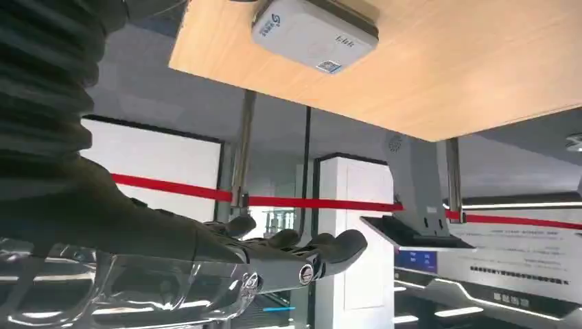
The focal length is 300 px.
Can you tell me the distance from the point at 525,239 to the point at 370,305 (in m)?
4.487

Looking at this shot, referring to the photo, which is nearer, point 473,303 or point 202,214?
point 202,214

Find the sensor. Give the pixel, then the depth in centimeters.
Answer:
(315,33), 31.1 centimeters

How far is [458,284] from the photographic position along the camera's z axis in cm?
689.5

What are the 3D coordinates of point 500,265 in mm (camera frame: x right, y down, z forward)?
(4508, 2124, 6325)

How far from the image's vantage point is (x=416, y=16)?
1.039 feet

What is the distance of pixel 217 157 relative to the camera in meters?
3.803

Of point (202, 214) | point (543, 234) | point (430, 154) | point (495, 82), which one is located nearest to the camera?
point (495, 82)

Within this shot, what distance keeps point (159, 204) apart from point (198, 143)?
87.0 centimetres

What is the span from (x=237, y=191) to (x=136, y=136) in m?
2.534

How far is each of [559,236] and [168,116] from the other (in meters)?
7.019

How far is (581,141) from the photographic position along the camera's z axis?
277.2 centimetres

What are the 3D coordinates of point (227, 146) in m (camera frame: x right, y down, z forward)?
(-0.837, -0.274, 3.885)

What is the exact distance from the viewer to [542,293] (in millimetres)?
5689

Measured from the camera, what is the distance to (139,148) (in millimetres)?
3439

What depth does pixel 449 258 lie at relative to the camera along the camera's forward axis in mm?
7295

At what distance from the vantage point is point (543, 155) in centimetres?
335.2

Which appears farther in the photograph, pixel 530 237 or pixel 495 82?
pixel 530 237
